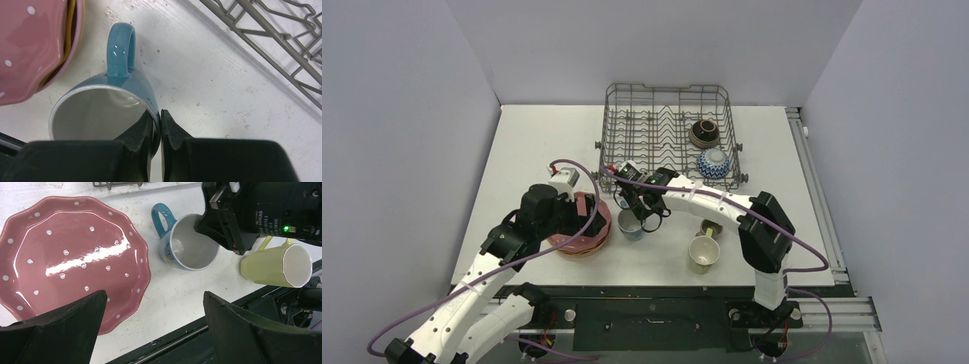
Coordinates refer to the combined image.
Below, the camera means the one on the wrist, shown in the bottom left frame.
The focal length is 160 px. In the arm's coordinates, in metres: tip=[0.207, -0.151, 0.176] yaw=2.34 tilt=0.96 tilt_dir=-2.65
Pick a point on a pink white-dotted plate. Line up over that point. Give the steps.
Pink white-dotted plate: pixel (72, 254)
Spot straight below the gripper: (130, 287)
Error right in the picture ≈ -0.084 m
Error up in the picture ≈ 0.049 m
Picture right, in the arm's axes = (cos(yaw), sin(yaw)) = (cos(2.34), sin(2.34)) = (-0.696, 0.718)
Picture up, in the arm's axes = (-sin(yaw), cos(yaw)) = (-0.718, -0.696)
Move = error right * picture right + error up * picture up = -0.084 * (-0.696, 0.718) + 0.049 * (-0.718, -0.696) = (0.023, -0.094) m
Goal = tip + move = (0.207, -0.151) + (0.023, -0.094) = (0.230, -0.245) m
Distance to move = sqrt(0.023^2 + (-0.094)^2) = 0.097 m
Lined up before the move (within 0.02 m)? 0.097 >= 0.02, so no
